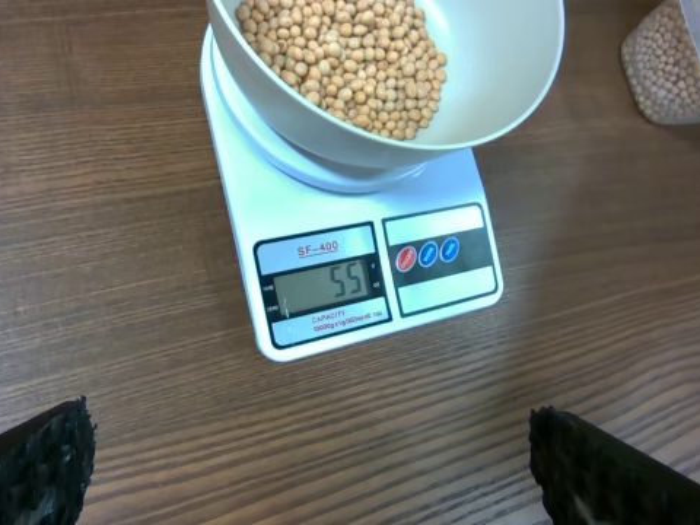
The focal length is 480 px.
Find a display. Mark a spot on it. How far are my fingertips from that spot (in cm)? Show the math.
Where the fingertips would meet: pixel (319, 431), depth ~ 9.5 cm
Display: pixel (314, 289), depth ~ 24.6 cm
Forward = object depth - fingertip depth = 24.6 - 9.5 = 15.1 cm
Right of the fingertips ~ -0.4 cm
Down from the fingertips ~ -2.0 cm
Total distance = sqrt(forward**2 + right**2 + down**2) = sqrt(15.1**2 + (-0.4)**2 + (-2.0)**2) = 15.2 cm
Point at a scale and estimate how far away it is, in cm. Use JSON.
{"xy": [369, 261], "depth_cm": 25.7}
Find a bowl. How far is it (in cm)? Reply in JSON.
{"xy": [499, 37], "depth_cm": 24.5}
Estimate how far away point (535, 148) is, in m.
0.33
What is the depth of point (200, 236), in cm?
25.3
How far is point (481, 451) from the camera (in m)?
0.28
